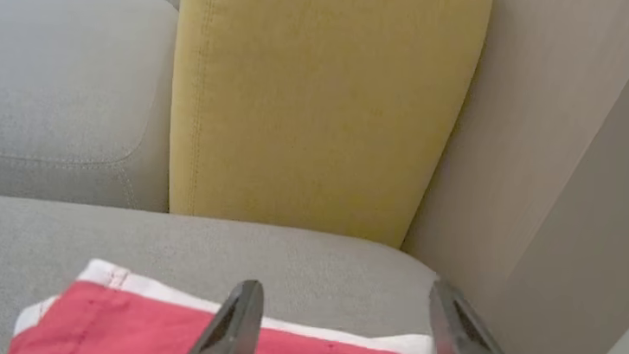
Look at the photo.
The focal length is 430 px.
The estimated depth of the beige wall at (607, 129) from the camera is 341mm.
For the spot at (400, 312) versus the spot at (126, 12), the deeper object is the spot at (126, 12).
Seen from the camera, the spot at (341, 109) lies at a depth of 450mm.
